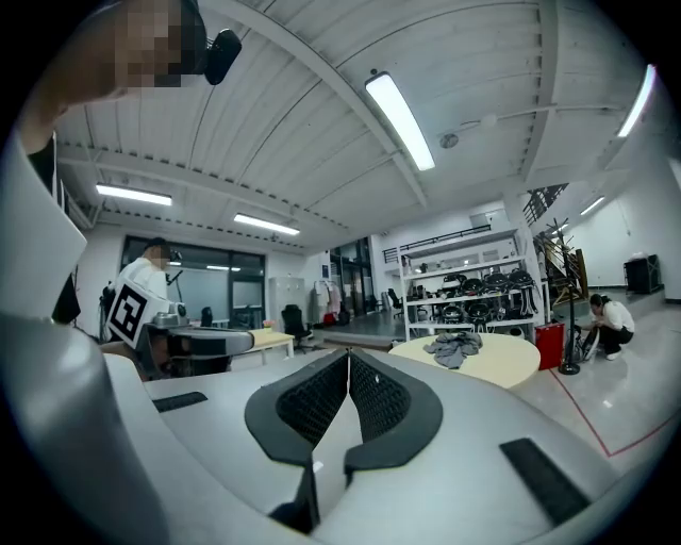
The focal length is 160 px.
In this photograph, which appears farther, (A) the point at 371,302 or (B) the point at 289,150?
(A) the point at 371,302

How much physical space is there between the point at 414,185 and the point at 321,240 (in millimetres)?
3048

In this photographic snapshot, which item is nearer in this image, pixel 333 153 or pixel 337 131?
pixel 337 131

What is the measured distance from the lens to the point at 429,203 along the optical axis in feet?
9.248

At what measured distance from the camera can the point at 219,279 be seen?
337.9 cm

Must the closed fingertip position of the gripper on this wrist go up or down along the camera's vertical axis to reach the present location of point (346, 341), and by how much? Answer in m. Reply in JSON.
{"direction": "down", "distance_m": 1.593}

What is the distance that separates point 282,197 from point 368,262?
210.96 inches

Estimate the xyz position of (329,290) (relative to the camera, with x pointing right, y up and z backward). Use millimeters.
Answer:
(-656, -660, -5328)

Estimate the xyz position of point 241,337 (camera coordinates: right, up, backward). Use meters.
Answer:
(-0.133, -0.084, -0.168)

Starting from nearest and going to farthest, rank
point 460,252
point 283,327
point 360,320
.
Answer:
point 283,327
point 360,320
point 460,252

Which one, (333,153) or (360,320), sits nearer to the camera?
(333,153)

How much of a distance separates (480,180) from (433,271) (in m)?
1.904

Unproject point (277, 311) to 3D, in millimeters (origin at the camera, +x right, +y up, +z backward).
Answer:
(-1740, -994, -3642)

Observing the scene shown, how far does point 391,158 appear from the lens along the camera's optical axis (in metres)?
1.781

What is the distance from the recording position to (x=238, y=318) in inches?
138.47

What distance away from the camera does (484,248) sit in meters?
5.991

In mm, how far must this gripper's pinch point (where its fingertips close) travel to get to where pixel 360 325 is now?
5147

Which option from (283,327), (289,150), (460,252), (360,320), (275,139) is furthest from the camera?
(460,252)

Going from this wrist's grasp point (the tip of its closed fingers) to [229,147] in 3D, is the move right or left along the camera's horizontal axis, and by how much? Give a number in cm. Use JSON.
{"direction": "left", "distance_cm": 134.9}

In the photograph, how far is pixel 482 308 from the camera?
6.001 ft

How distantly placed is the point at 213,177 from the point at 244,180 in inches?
17.45

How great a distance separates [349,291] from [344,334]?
277.9cm

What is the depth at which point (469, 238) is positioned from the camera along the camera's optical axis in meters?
1.973

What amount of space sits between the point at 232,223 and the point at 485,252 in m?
9.263

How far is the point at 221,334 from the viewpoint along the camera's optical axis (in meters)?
0.155

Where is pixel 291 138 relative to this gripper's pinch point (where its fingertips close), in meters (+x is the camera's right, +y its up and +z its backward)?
(-0.627, 1.494, -1.305)

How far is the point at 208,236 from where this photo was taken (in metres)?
2.987
